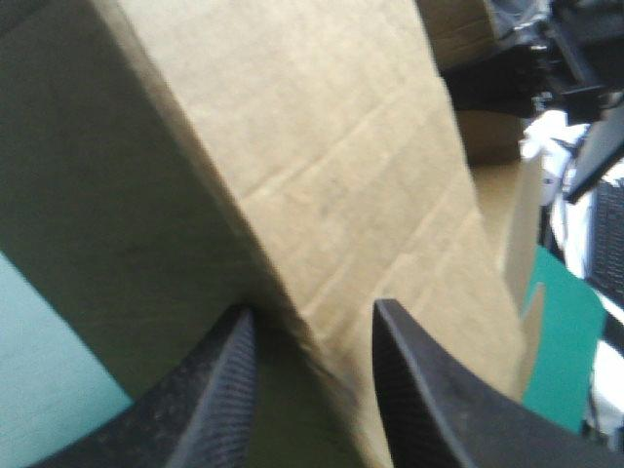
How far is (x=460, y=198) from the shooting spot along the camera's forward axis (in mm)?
201

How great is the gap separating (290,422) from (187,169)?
0.08 meters

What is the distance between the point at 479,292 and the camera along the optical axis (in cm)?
20.1

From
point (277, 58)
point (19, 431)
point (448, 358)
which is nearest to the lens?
point (448, 358)

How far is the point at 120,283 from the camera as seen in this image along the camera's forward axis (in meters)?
0.14

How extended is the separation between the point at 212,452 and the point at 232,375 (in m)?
0.02

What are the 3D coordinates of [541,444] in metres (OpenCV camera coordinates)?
(0.029, 0.029, 0.061)

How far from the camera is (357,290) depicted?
5.22 inches

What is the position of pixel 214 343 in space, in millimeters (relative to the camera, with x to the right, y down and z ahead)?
(-18, 26, 95)

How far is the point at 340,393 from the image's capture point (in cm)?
12.1

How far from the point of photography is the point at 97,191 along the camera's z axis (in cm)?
12.1

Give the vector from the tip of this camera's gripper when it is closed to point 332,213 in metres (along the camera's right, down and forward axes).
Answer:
(0.005, -0.031, 0.010)

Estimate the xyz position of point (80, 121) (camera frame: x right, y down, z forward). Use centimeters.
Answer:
(-5.1, -2.0, 11.0)

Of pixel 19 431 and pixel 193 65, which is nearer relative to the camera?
pixel 193 65

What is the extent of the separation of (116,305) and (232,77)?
0.08 meters

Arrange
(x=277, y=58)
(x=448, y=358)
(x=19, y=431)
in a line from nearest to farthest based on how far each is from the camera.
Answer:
1. (x=448, y=358)
2. (x=277, y=58)
3. (x=19, y=431)

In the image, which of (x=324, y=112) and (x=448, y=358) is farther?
(x=324, y=112)

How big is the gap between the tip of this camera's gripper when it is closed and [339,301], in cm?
1.1

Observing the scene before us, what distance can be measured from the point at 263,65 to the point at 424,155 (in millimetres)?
84

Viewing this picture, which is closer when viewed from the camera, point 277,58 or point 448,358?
point 448,358

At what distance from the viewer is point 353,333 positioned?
127mm

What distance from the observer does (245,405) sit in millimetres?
103

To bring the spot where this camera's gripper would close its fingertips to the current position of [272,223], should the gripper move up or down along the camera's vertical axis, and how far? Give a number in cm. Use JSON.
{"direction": "up", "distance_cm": 2.8}

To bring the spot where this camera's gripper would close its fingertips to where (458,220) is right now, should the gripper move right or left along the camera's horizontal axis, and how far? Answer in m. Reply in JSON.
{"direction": "right", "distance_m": 0.060}

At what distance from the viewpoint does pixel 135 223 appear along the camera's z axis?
0.12 meters
